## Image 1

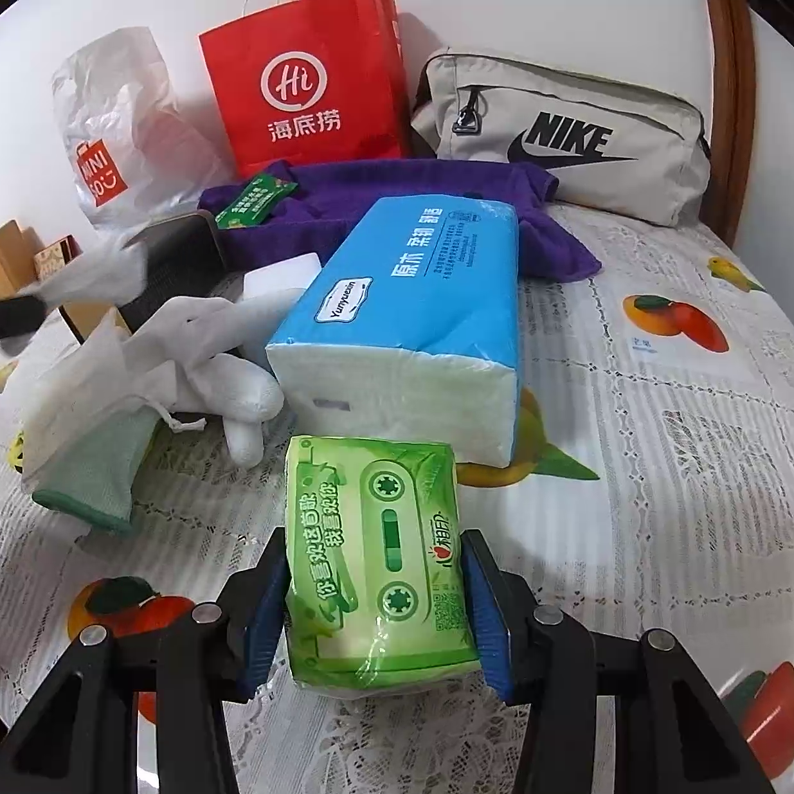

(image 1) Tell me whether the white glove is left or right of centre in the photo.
Left.
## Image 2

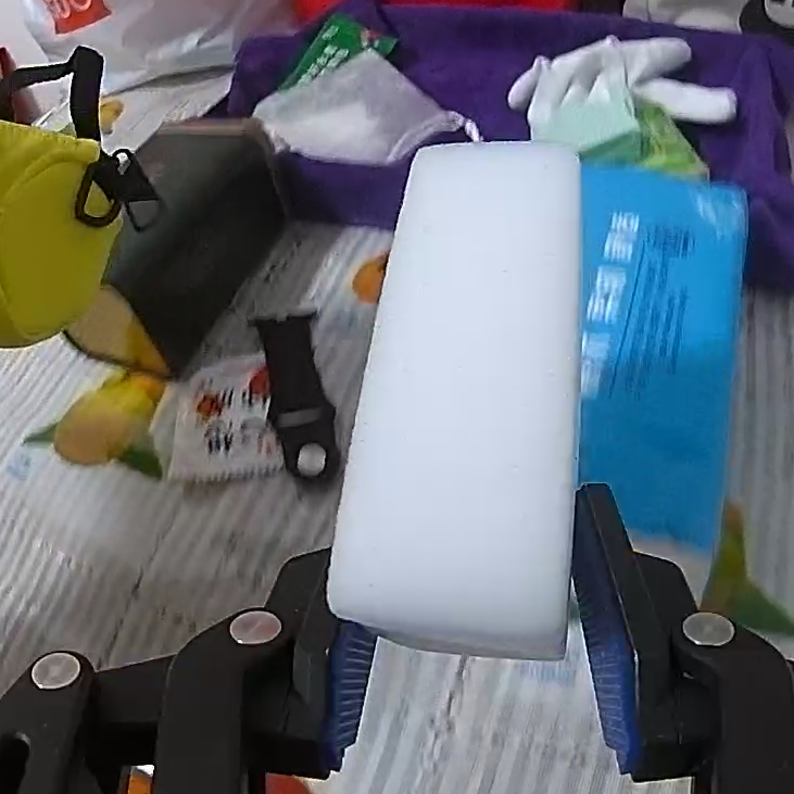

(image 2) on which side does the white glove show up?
Right.
